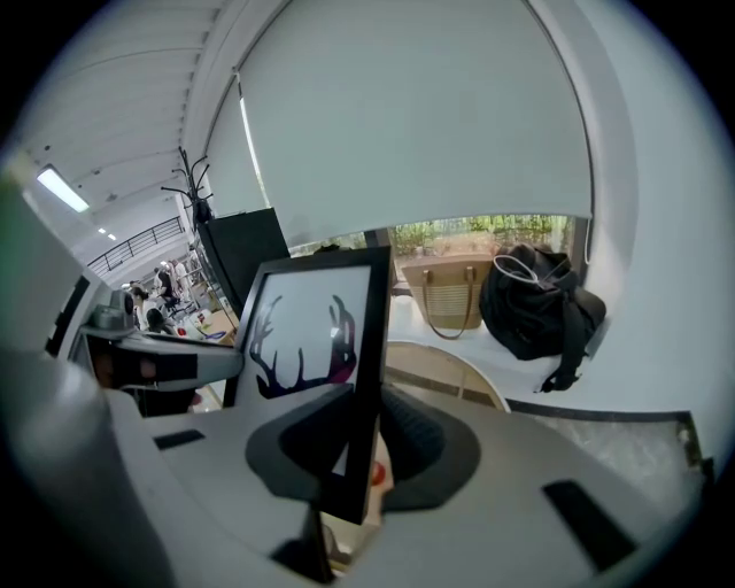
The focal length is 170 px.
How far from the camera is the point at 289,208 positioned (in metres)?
1.005

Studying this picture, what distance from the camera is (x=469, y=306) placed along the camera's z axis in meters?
0.546

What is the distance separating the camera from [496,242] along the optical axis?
0.771m

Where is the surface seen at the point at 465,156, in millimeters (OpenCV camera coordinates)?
(313, -448, 432)

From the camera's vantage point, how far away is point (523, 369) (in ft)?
1.335

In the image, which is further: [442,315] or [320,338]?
[442,315]

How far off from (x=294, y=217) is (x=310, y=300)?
110.2 cm

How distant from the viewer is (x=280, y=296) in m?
0.152

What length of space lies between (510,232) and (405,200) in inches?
23.12

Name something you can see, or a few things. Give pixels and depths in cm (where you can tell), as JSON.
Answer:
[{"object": "tan tote", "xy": [449, 293], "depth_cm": 57.0}, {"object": "black backpack", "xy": [539, 304]}]

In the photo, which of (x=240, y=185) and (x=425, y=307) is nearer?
(x=425, y=307)

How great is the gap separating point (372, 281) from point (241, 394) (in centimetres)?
16.1

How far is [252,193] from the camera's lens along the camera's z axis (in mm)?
1187

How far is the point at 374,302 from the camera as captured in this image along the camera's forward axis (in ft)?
0.415

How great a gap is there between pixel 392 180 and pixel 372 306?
0.667 metres

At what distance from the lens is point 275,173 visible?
0.936 m

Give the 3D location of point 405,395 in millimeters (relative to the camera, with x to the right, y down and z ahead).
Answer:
(20, 53, 84)

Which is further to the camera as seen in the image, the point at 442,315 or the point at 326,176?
the point at 326,176
